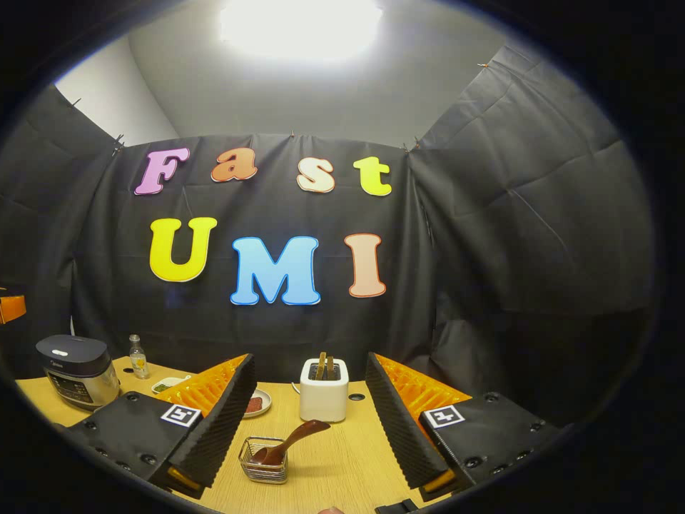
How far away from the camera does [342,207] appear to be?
1061 millimetres

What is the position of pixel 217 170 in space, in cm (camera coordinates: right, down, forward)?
(-61.8, -50.7, 95.8)

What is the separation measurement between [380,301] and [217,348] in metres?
0.74

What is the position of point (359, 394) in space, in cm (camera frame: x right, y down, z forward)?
(7.3, 52.2, 63.8)

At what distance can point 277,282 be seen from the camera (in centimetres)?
89.3

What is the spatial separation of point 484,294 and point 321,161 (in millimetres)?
1035

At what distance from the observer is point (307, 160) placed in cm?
109.1

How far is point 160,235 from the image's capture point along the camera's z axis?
0.79m

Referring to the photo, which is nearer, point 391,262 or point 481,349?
point 481,349

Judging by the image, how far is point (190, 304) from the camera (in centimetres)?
78.3

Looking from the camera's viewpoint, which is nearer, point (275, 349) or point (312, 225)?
point (275, 349)

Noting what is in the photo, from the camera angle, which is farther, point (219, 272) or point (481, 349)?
point (219, 272)

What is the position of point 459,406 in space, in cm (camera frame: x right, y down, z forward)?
(5.1, 6.7, 6.4)

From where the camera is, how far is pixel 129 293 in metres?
0.68

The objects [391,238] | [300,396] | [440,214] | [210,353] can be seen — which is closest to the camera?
[300,396]

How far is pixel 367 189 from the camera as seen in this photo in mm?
1126

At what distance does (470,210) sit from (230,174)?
3.603ft

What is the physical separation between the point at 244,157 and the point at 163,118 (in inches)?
89.35

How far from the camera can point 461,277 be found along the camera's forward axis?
0.83 m

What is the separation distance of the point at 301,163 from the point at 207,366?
119.5 cm

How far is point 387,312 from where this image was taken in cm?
96.8

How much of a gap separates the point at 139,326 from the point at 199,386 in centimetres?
106.1

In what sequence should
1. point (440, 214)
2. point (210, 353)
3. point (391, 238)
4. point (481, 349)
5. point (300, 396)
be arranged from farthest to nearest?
point (391, 238), point (440, 214), point (210, 353), point (481, 349), point (300, 396)
